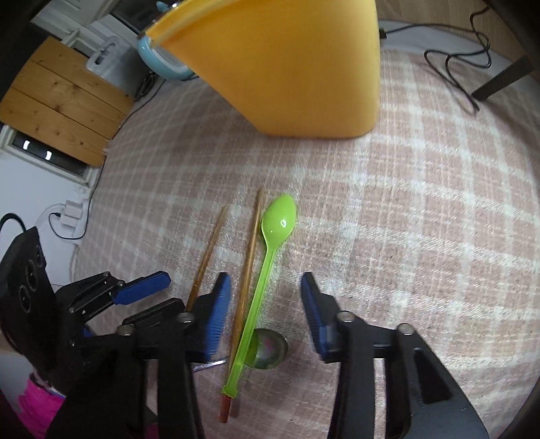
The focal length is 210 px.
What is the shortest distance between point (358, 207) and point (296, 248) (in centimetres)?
5.3

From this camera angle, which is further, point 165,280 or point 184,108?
point 184,108

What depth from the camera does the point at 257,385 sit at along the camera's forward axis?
0.432 ft

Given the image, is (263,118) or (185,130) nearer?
(263,118)

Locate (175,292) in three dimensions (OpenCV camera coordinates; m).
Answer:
(-0.093, 0.069, 0.190)

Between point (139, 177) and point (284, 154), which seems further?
point (139, 177)

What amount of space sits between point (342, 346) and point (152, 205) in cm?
26.2

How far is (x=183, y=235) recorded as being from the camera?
0.202 m

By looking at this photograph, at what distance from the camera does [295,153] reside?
6.58 inches

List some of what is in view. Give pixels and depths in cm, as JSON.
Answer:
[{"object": "chopstick", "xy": [248, 263], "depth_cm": 15.9}, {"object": "yellow container", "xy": [287, 68], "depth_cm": 8.9}, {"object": "green spoon", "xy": [270, 253], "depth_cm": 15.2}]

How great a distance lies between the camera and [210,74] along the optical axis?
0.105 metres

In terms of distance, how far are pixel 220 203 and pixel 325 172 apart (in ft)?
0.319

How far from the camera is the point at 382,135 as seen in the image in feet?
0.448

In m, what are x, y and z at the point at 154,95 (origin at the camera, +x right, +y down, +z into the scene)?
(-0.269, -0.311, 0.376)

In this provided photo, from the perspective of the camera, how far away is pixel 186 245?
0.197 m

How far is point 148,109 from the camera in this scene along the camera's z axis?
36.1 cm

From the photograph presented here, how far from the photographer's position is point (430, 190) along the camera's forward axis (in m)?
0.113

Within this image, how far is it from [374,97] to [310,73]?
0.053 m
